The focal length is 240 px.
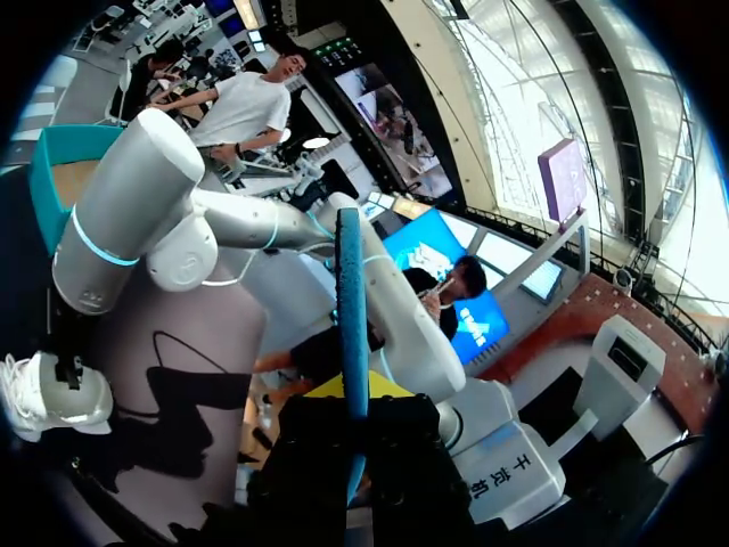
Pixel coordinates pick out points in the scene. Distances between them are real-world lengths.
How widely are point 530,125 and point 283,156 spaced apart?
5.962m

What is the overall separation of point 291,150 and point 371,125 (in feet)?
7.924

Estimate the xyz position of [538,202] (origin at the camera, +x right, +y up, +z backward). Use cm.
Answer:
(343.6, 150.3, -362.8)

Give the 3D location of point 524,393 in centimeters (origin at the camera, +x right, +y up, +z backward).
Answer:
(145.9, -103.3, -163.1)

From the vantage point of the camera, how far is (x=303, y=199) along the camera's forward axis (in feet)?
10.786

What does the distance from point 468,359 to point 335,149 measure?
686.7 cm

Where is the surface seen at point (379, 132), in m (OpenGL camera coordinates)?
(0.488, 4.150, -5.936)

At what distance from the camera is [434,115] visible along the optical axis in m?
4.657

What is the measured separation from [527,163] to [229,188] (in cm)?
490.7

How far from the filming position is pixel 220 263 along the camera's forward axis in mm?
882

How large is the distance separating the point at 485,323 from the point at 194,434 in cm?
169.4

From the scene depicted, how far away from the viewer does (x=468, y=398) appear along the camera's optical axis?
48.1cm

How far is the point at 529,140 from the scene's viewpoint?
3064 mm

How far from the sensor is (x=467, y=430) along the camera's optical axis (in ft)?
1.351

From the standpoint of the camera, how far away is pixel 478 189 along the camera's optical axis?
17.565ft

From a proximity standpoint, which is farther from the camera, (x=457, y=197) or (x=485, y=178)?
(x=457, y=197)

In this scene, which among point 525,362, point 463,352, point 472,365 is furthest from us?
point 472,365

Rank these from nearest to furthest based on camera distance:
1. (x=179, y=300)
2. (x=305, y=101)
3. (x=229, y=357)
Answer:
(x=179, y=300)
(x=229, y=357)
(x=305, y=101)

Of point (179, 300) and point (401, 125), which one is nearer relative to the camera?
point (179, 300)

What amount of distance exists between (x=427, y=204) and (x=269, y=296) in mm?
5378

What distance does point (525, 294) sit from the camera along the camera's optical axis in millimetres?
2415

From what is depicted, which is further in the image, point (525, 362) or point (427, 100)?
point (427, 100)

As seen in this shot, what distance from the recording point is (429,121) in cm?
497.0
